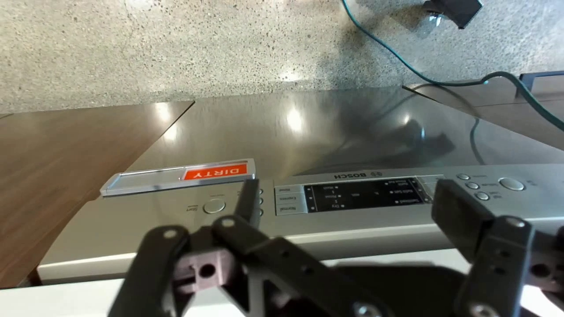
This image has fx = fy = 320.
What is the Euclidean distance between the round Start button seen at <214, 206> and the spot at pixel <367, 48>?
=> 0.846 m
distance from camera to the round Start button seen at <214, 206>?
=> 0.317 m
Looking at this photo, what's the depth of the spot at pixel <285, 232>?
=> 0.279 m
Which one's further back, the spot at pixel <171, 188> or the spot at pixel <65, 68>?
=> The spot at pixel <65, 68>
0.56 m: is the spot at pixel <390, 43> farther than that from the camera?
=> Yes
Length of the straight line joining the spot at pixel <300, 61> and the spot at pixel <465, 102>?
=> 0.482 m
depth from camera for the spot at pixel <367, 48>
=> 0.994 m
Which one is less deep in the scene, the spot at pixel <300, 61> or the spot at pixel <465, 102>?
=> The spot at pixel <465, 102>
